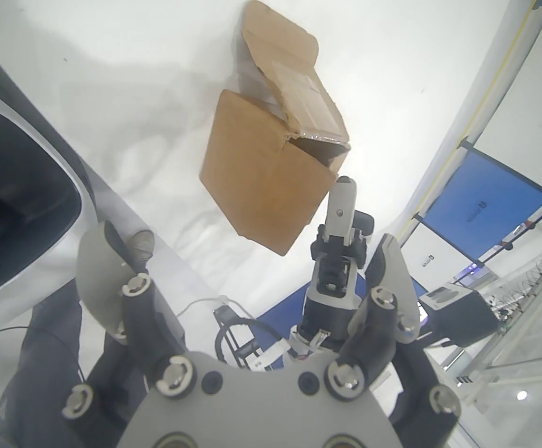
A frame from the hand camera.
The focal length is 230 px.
Input: Range to the spot at (450, 374)?
A. 1185 mm
B. 2430 mm
C. 4983 mm
D. 578 mm
Output: C
Input: Seen from the camera, which is farther off, the spot at (257, 300) or the spot at (315, 180)?
A. the spot at (257, 300)
B. the spot at (315, 180)
Output: A
Input: Is the spot at (166, 39) in excess of 200 mm from the lens?
A. Yes
B. No
Output: B
Input: depth from camera for the spot at (222, 36)
A. 260 mm
B. 803 mm
C. 457 mm
D. 148 mm
Output: D
Input: What depth would a depth sensor at the camera report for the spot at (511, 196)?
A. 8453 mm
B. 5613 mm
C. 3727 mm
D. 2475 mm
Output: D
Input: In this picture, how far from the camera is the spot at (396, 99)?
A. 315 mm
B. 197 mm
Output: A
Input: How far are the spot at (450, 374) and the spot at (511, 196) from each other?
A. 4720 mm
B. 2592 mm
Output: A
